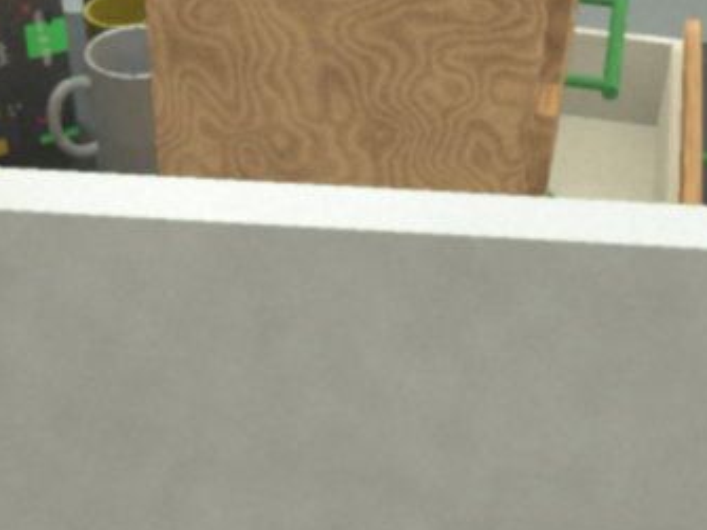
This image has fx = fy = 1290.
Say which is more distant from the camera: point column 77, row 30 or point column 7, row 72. point column 77, row 30
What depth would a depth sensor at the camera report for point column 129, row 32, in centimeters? 105.4
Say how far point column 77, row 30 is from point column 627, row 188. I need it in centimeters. 57.4
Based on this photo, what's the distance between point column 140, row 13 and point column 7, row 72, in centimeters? 16.5
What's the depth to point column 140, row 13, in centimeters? 117.4
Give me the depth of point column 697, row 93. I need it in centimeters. 96.9
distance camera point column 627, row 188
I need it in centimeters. 104.6
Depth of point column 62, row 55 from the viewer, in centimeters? 107.2
